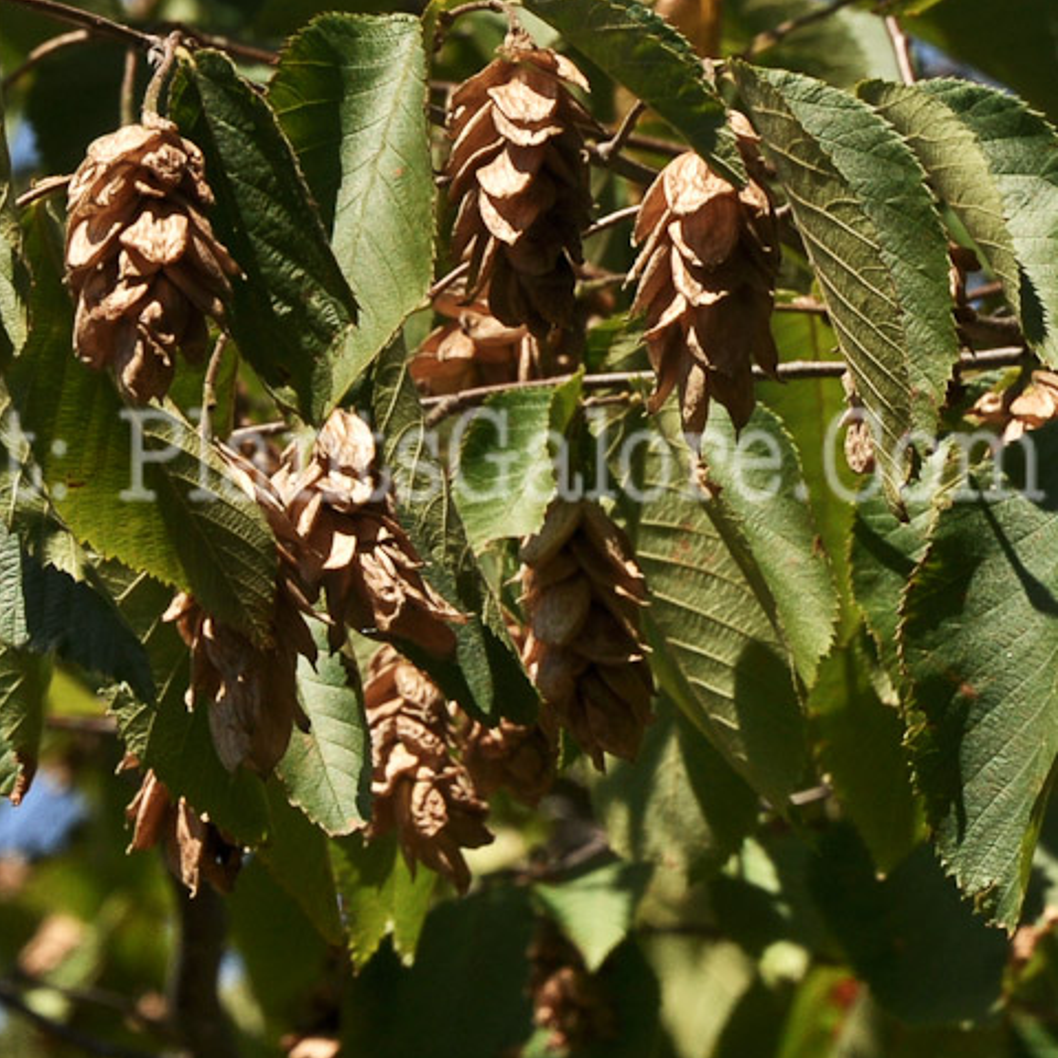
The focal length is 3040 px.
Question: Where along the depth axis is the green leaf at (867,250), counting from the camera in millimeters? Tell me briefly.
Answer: About 422 millimetres.

